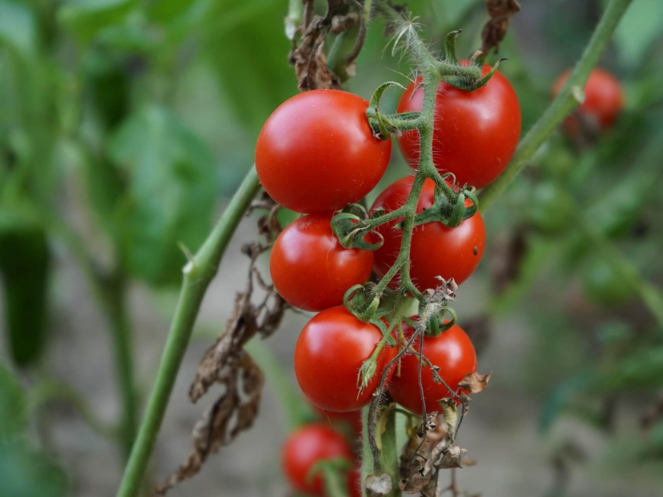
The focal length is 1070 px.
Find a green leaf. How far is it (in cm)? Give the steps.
Location: (161, 193)
Opposite edges: (158, 106), (164, 284)
Span in the image = √((164 − 158)² + (284 − 106)²) = 178 px
Real span ≈ 7.3 cm
Depth = focal length × real span ÷ span in the image = 1070 × 7.3 ÷ 178 = 43.9 cm
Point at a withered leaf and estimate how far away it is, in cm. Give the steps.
Location: (222, 419)
Opposite edges: (163, 493), (257, 367)
Span in the image = √((257 − 163)² + (493 − 367)²) = 157 px
Real span ≈ 4.7 cm
Depth = focal length × real span ÷ span in the image = 1070 × 4.7 ÷ 157 = 32.0 cm
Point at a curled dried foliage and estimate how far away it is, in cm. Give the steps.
Location: (233, 362)
Opposite edges: (163, 493), (275, 206)
Span in the image = √((275 − 163)² + (493 − 206)²) = 308 px
Real span ≈ 9.0 cm
Depth = focal length × real span ÷ span in the image = 1070 × 9.0 ÷ 308 = 31.3 cm
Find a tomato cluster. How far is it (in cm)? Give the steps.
Location: (325, 269)
Opposite edges: (341, 412), (411, 83)
Span in the image = √((411 − 341)² + (412 − 83)²) = 336 px
Real span ≈ 8.2 cm
Depth = focal length × real span ÷ span in the image = 1070 × 8.2 ÷ 336 = 26.1 cm
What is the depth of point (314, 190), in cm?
25.7
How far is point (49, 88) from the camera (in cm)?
50.5
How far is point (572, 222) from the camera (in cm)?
53.9
